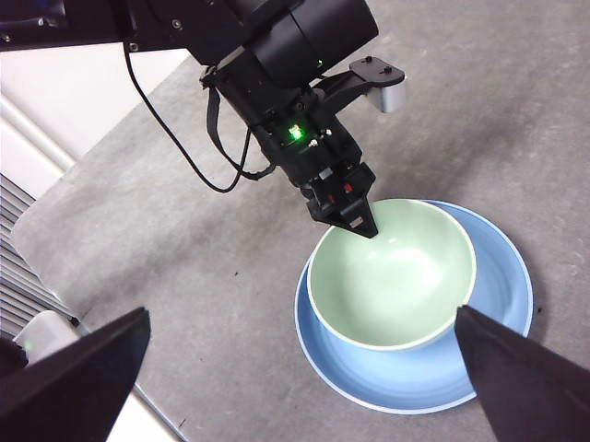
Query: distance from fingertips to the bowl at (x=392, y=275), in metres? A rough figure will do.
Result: About 0.28 metres.
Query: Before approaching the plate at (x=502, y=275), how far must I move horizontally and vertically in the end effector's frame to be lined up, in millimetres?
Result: Right 166 millimetres, down 97 millimetres.
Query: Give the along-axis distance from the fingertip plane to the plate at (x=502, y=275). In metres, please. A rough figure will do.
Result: About 0.20 metres.
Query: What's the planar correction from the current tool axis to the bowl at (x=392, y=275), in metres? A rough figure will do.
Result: Right 0.08 metres, down 0.12 metres.
